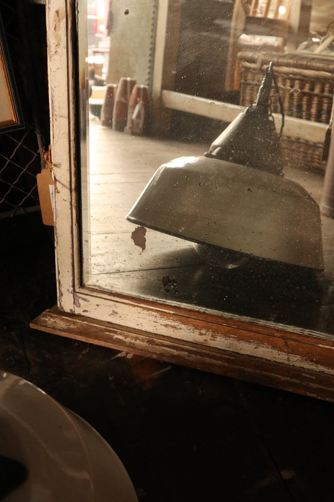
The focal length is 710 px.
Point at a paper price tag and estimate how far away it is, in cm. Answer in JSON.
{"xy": [46, 195], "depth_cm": 127.7}
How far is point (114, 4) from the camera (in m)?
1.071
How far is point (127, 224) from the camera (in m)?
1.198
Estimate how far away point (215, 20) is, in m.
1.045
